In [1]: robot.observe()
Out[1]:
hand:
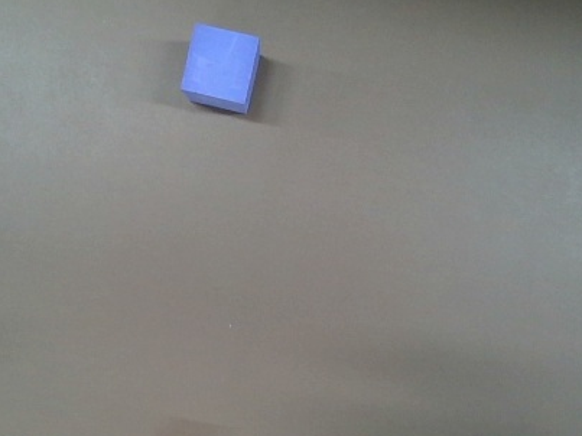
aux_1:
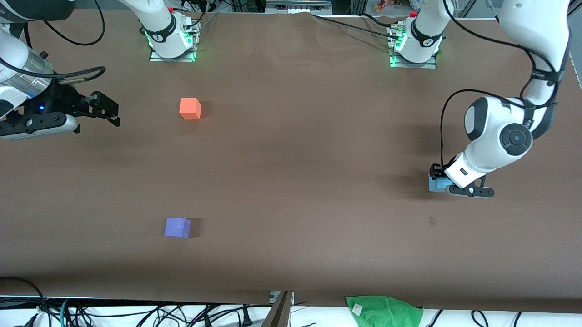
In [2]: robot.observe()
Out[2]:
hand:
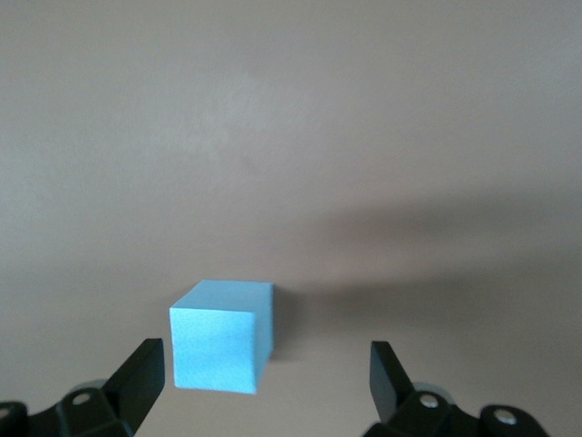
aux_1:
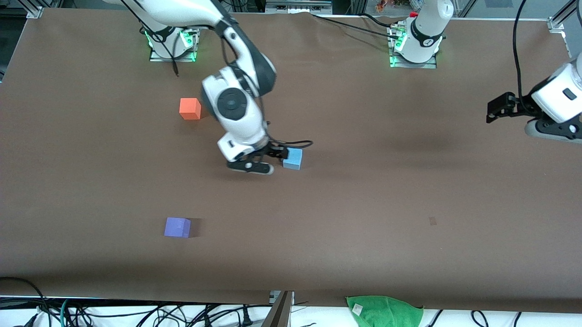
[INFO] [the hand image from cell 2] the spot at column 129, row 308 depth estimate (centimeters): 31
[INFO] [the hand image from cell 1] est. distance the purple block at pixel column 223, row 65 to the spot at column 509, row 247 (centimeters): 34
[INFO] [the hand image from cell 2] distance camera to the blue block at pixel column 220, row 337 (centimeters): 22
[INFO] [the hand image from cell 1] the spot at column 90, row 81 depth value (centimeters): 55
